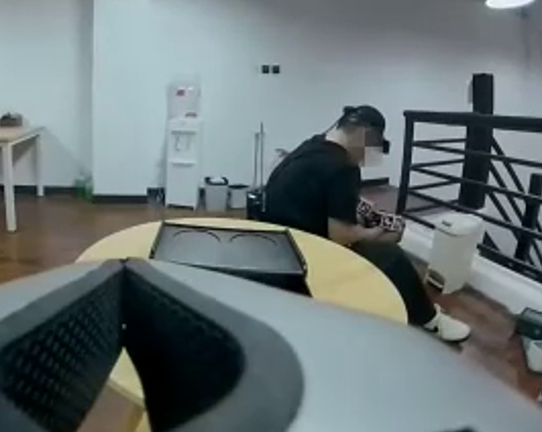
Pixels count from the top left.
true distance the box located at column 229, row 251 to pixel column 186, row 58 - 2.7 m.
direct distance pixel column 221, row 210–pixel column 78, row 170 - 1.4 m.
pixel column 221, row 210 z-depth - 2.9 m.
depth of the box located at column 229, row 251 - 0.5 m.
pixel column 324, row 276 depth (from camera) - 0.6 m.
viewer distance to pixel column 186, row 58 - 2.6 m.
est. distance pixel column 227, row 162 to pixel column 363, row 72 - 1.9 m.
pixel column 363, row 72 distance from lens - 3.5 m.
